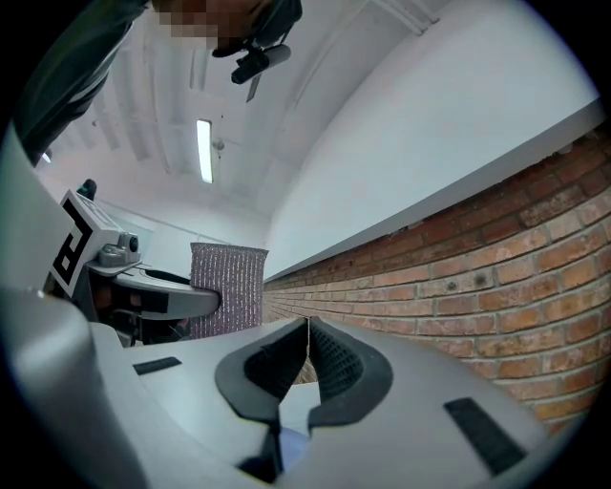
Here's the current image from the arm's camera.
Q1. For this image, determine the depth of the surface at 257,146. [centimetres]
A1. Around 188.5 centimetres.

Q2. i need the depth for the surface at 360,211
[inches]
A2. Around 23.4 inches.

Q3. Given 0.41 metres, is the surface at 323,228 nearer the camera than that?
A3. No.

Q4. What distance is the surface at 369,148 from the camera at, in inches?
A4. Around 25.4 inches.

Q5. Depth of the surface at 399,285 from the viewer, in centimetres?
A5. Around 48.1 centimetres.

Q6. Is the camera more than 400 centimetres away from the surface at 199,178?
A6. No.

